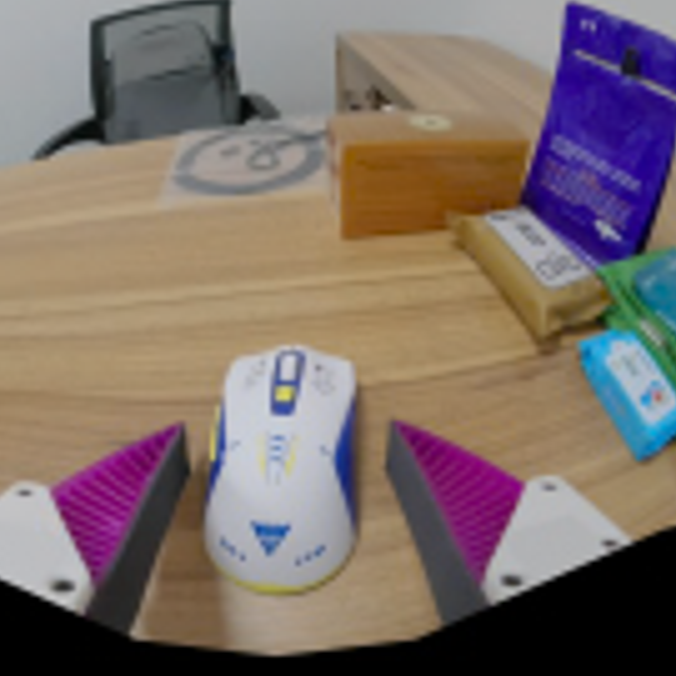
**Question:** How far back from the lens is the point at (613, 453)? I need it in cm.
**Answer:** about 19.7 centimeters

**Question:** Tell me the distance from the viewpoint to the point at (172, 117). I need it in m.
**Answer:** about 0.893 meters

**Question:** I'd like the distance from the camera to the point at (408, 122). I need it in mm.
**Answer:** about 300 millimeters

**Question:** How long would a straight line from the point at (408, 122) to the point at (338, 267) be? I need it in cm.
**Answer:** about 12.4 centimeters

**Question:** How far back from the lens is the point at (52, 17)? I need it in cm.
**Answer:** about 102.7 centimeters

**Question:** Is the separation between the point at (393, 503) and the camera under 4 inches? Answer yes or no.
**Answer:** no

